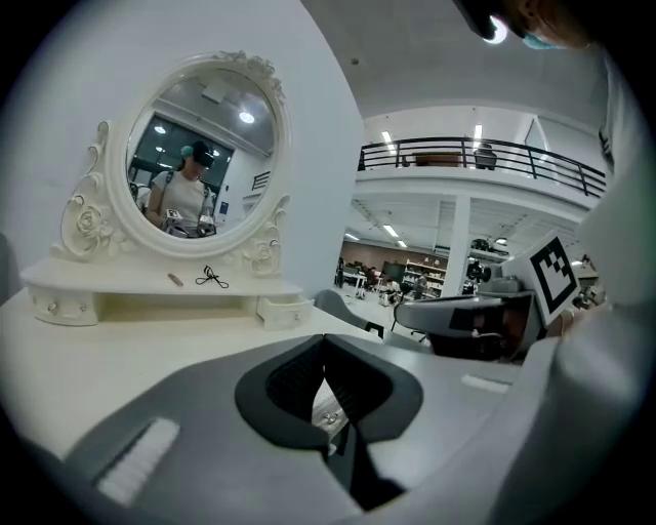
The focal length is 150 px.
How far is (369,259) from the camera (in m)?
5.164

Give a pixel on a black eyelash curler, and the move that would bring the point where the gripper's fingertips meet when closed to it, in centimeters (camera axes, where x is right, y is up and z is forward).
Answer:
(212, 276), offset (-31.9, 1.2, 26.0)

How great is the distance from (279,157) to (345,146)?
58.2cm

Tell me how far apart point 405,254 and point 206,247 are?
5.257m

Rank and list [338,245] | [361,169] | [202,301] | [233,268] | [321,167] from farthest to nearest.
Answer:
[361,169] > [338,245] > [321,167] > [233,268] > [202,301]

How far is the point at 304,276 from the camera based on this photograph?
77.8cm

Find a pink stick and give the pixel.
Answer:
(175, 279)

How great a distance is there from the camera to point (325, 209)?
81.1cm

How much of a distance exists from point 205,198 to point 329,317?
1.926 feet

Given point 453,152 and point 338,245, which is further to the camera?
point 453,152

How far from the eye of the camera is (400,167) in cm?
267.0

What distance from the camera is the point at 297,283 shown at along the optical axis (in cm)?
74.2

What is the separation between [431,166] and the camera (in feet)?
7.481

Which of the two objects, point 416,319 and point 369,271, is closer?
point 416,319

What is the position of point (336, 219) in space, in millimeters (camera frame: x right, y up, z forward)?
(68, 252, 916)

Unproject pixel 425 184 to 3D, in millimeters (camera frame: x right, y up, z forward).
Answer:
(1842, 1422, 2371)

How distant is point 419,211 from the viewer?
3.403 metres

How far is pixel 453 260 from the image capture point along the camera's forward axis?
1.954m

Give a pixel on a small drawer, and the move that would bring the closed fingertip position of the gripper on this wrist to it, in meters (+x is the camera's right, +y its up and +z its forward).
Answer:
(283, 309), offset (-0.121, -0.075, 0.284)

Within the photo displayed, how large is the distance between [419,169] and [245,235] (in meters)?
3.265

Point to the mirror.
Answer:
(200,154)
